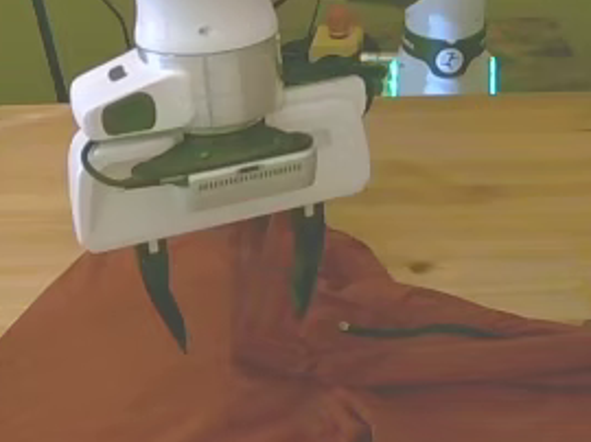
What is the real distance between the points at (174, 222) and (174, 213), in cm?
0.6
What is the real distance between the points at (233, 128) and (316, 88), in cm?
7.0
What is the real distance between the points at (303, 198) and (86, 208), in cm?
14.3
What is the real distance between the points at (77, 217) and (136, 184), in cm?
4.1
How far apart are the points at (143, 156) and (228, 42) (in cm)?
9.3
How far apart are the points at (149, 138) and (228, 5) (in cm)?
9.4
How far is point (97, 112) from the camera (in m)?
0.487
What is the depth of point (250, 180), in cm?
55.4
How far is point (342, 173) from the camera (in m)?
0.578
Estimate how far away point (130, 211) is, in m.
0.532
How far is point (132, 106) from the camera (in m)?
0.491
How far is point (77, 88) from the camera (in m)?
0.523
